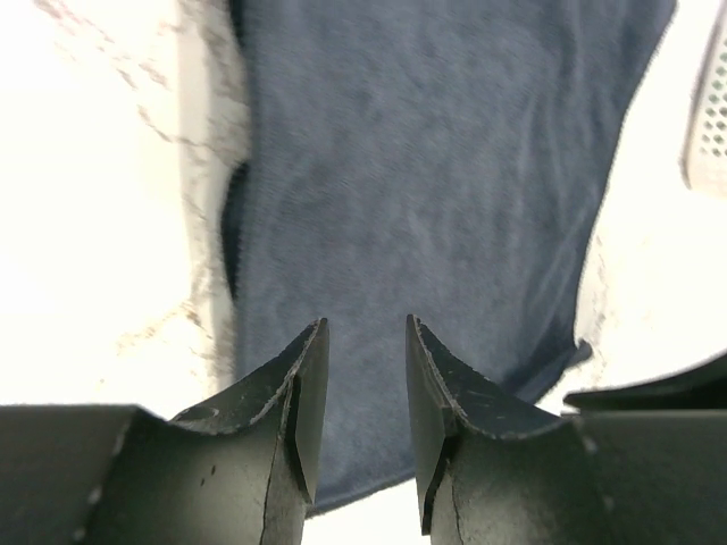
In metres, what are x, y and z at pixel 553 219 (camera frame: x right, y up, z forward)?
(0.138, 0.041, 0.334)

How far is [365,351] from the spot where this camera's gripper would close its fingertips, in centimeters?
12.1

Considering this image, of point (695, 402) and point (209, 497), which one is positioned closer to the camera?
point (209, 497)

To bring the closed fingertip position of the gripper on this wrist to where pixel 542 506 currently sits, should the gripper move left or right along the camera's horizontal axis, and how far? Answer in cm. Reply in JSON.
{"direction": "right", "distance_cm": 1.8}

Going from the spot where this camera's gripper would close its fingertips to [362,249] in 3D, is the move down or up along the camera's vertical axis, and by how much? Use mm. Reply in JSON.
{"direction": "up", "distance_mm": 32}

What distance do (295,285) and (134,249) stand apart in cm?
7.6

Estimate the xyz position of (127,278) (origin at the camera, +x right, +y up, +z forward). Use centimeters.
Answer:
(-10.7, -0.2, 19.6)

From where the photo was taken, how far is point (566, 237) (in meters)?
0.35

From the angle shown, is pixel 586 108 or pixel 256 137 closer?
pixel 256 137

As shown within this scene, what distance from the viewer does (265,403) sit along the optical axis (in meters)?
0.08

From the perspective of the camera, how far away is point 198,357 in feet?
0.73

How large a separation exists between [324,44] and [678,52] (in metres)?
0.33

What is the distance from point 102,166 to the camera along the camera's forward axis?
0.589 feet

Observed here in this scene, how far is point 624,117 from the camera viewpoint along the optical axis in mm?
320

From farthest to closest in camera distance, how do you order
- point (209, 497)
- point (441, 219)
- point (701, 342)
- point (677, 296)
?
point (701, 342), point (677, 296), point (441, 219), point (209, 497)

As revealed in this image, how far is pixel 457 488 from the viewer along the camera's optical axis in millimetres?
65

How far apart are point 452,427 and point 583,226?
12.81 inches

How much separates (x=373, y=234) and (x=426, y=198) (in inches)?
1.68

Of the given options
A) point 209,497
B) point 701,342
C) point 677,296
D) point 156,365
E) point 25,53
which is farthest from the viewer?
point 701,342

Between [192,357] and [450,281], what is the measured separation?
0.16 metres

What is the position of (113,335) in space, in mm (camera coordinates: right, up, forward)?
(-116, -28, 199)

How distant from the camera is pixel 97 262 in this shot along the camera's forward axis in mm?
188

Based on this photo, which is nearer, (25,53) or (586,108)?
(25,53)

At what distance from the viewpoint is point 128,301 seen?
0.651 feet

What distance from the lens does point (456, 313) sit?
0.988 ft

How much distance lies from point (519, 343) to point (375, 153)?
201 millimetres

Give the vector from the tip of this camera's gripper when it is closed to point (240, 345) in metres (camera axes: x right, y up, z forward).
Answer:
(-0.062, -0.016, 0.069)
